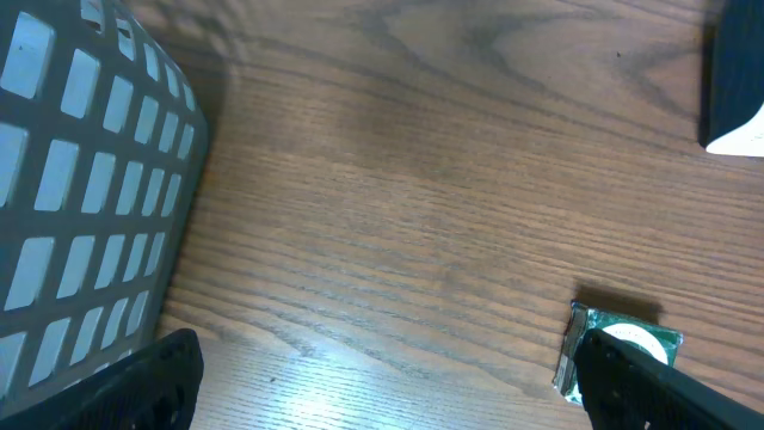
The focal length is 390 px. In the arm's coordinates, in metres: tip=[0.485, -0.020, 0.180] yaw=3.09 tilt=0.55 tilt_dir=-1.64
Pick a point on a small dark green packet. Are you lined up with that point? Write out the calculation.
Small dark green packet: at (657, 339)
Going straight down, the gripper lands at: (381, 285)
Gap right in the picture ≈ 0.178 m
Gap up in the picture ≈ -0.031 m
Picture right, in the arm's axes = (cos(yaw), sin(yaw)) = (cos(3.09), sin(3.09)) = (-0.999, 0.052)
Picture up, in the arm's axes = (-sin(yaw), cos(yaw)) = (-0.052, -0.999)
Move = gap right × picture right + gap up × picture up = 0.178 × (-0.999, 0.052) + (-0.031) × (-0.052, -0.999) = (-0.176, 0.040) m
Target = tip + move = (0.485, -0.020) + (-0.176, 0.040) = (0.309, 0.020) m
Distance to move = √((-0.176)² + 0.040²) = 0.180 m
Lined up (within 0.02 m)? 0.180 ≥ 0.02, so no
